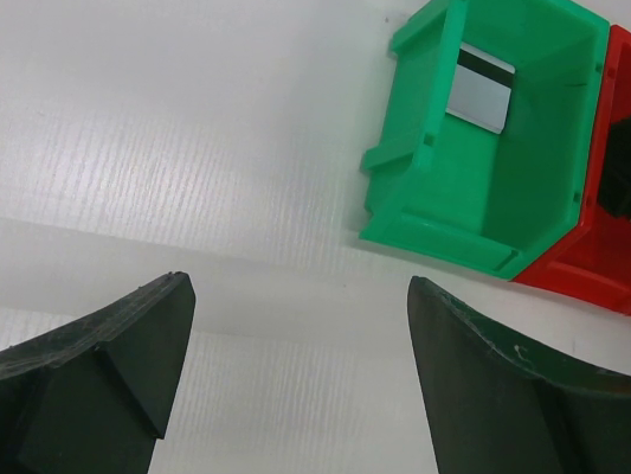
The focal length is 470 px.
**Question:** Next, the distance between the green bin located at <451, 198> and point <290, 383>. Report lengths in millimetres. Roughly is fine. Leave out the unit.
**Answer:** 178

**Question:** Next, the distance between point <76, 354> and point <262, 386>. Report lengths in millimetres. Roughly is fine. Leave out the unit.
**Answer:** 232

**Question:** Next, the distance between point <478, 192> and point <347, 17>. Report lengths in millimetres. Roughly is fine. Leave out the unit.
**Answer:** 163

